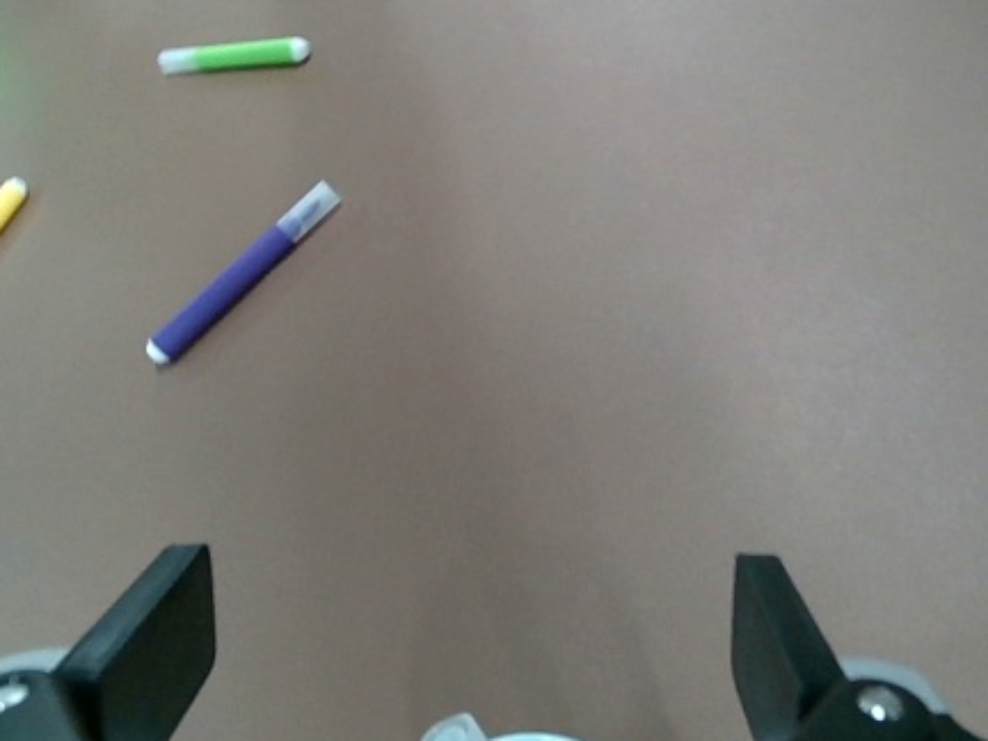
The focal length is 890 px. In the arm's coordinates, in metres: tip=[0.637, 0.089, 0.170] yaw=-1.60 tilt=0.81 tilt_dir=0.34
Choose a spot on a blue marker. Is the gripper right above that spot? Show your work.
Blue marker: at (277, 241)
Spot straight below the gripper: (691, 709)
Gap right in the image ≈ -0.201 m
Gap up in the image ≈ 0.246 m
Image right, in the arm's axes = (cos(yaw), sin(yaw)) = (cos(-1.60), sin(-1.60)) = (-0.029, -1.000)
Image up, in the arm's axes = (-sin(yaw), cos(yaw)) = (1.000, -0.029)
Move = gap right × image right + gap up × image up = -0.201 × (-0.029, -1.000) + 0.246 × (1.000, -0.029) = (0.252, 0.194) m
New position = tip + move = (0.637, 0.089) + (0.252, 0.194) = (0.889, 0.283) m
Distance to move = √(0.252² + 0.194²) = 0.318 m
Lined up (within 0.02 m)? 0.318 ≥ 0.02, so no
